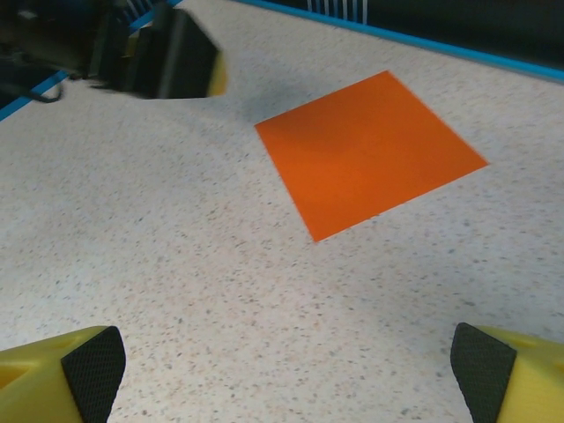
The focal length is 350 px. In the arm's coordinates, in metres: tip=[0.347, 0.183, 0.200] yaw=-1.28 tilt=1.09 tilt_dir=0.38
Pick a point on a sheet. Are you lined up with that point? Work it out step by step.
Sheet: at (370, 150)
Spot straight below the gripper: (334, 415)
Error right in the image: about 0.061 m
Error up in the image: about 0.251 m
Image right, in the arm's axes = (cos(yaw), sin(yaw)) = (cos(-1.28), sin(-1.28)) = (0.287, -0.958)
Image up, in the arm's axes = (-sin(yaw), cos(yaw)) = (0.958, 0.287)
Move = error right * image right + error up * image up = 0.061 * (0.287, -0.958) + 0.251 * (0.958, 0.287) = (0.258, 0.014) m
Goal = tip + move = (0.347, 0.183) + (0.258, 0.014) = (0.605, 0.197) m
Length of the move = sqrt(0.258^2 + 0.014^2) = 0.258 m
Lined up (within 0.02 m)? 0.258 >= 0.02, so no
